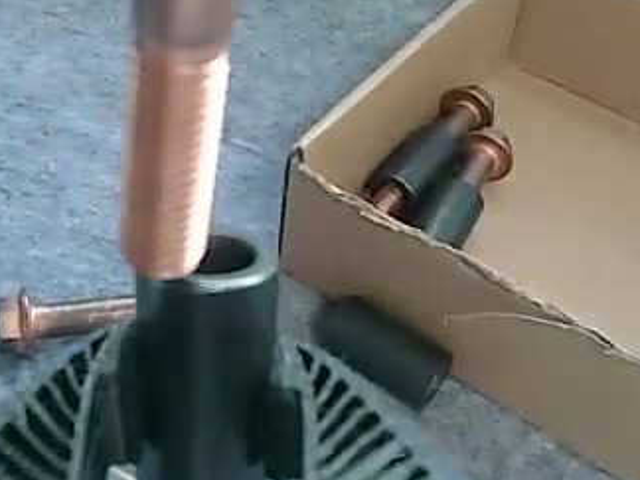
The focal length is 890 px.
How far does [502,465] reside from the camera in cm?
25.6

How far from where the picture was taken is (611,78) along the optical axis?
35.6 cm

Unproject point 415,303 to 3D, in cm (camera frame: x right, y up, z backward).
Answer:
(2.7, -1.8, -25.9)

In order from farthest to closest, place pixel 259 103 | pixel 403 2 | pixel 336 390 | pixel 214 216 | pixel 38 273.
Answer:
pixel 403 2, pixel 259 103, pixel 214 216, pixel 38 273, pixel 336 390

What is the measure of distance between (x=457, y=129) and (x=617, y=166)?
0.216 feet

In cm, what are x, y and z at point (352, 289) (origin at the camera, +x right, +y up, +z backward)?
(1.0, -1.5, -27.3)

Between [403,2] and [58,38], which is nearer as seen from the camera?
[58,38]

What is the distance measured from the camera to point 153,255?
108 millimetres

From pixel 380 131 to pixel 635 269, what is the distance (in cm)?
9.7

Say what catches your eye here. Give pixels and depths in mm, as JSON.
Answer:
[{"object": "loose bolt", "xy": [60, 315], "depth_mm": 255}, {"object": "spare sleeve", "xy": [382, 348], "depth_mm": 259}]

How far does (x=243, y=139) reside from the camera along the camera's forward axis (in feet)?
1.094

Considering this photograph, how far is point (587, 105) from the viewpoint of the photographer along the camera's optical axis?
366mm

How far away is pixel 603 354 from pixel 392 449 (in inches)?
5.39

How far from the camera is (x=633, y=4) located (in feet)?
1.096

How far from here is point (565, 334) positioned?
9.03 inches

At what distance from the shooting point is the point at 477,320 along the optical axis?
247 millimetres

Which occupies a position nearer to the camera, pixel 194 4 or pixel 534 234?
pixel 194 4

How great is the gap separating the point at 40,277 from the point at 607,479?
0.176 meters
